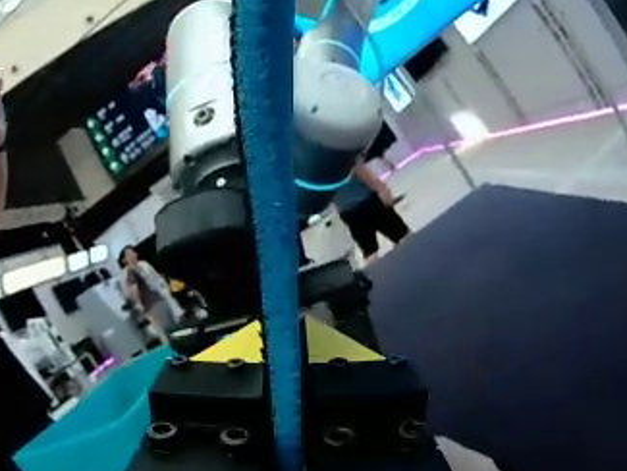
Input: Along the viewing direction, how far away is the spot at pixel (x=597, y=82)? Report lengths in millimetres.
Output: 2759 millimetres
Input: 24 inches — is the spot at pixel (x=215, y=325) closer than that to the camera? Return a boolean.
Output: true
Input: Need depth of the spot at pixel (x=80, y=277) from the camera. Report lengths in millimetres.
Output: 6547 millimetres
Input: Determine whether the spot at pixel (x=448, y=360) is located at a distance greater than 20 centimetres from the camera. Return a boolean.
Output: true
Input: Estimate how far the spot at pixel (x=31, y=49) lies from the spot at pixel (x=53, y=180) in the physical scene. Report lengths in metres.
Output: 2.58 metres
